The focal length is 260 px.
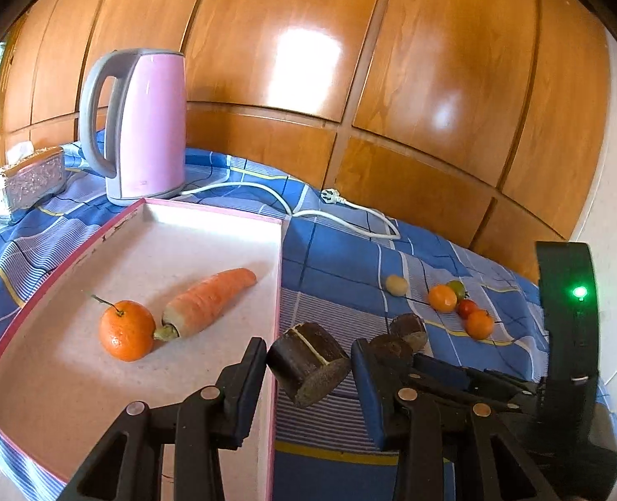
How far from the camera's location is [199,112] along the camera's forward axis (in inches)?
18.12

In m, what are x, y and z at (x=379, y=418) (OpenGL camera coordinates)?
(0.022, -0.050, -0.063)

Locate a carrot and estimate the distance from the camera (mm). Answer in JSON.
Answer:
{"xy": [210, 300], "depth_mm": 169}

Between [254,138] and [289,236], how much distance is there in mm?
279

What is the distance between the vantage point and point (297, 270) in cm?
28.0

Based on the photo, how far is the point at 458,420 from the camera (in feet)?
0.195

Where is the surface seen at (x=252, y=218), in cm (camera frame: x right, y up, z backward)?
(-6.6, 3.8, -29.3)

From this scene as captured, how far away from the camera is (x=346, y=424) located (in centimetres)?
13.5

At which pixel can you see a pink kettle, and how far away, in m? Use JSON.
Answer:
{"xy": [147, 127], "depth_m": 0.276}

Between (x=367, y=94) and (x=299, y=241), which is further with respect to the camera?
(x=367, y=94)

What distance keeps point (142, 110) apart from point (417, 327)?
1.378 ft

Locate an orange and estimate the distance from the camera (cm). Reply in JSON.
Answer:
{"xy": [126, 329], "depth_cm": 11.8}

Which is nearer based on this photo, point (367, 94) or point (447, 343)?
point (447, 343)

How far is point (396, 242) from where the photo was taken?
42.2 cm

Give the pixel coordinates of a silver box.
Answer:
(34, 178)

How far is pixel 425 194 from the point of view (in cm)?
50.8

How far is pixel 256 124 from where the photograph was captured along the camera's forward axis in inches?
18.54

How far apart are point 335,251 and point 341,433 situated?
0.749 feet

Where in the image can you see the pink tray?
[274,278]

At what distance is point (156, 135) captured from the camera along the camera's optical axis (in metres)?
0.292

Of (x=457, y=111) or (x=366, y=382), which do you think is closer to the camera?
(x=366, y=382)

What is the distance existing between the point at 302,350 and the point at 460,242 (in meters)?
0.587
